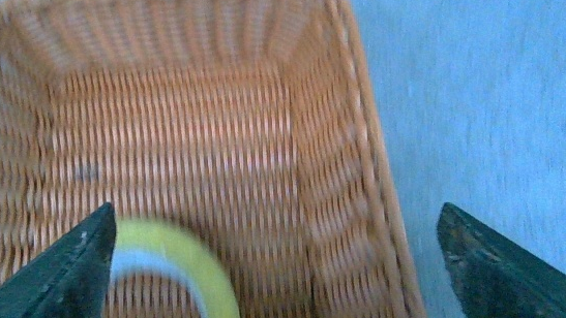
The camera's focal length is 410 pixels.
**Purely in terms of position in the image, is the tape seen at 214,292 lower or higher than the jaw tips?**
lower

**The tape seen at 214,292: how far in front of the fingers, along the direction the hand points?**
approx. 4.7 centimetres

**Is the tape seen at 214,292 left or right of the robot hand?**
left

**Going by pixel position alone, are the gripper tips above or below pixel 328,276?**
above

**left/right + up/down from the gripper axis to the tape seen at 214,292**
left by 1.7 centimetres and down by 9.1 centimetres

